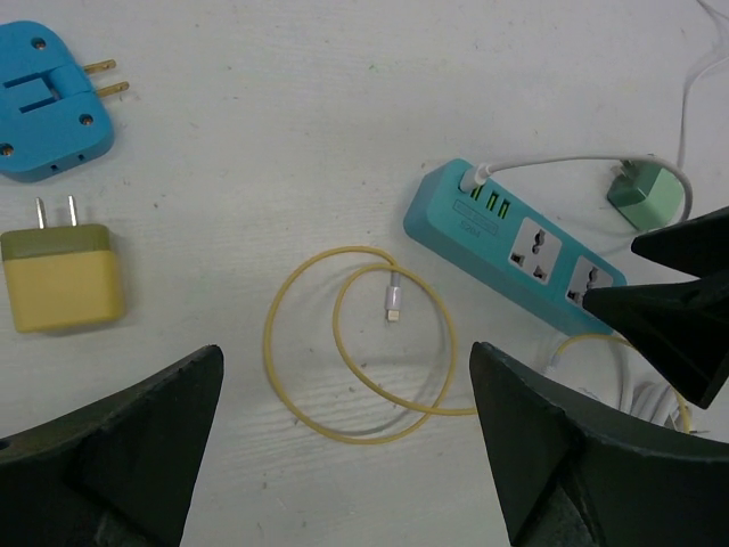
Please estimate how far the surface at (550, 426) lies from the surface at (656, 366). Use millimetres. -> Approximately 195 millimetres.
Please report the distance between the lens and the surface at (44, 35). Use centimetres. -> Estimated at 20.7 centimetres.
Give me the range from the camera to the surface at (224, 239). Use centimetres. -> 24.2 centimetres or so.
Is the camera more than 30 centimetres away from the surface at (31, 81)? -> no
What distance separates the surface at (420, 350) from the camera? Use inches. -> I'd estimate 10.9 inches.
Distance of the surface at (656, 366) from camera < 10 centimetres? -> no
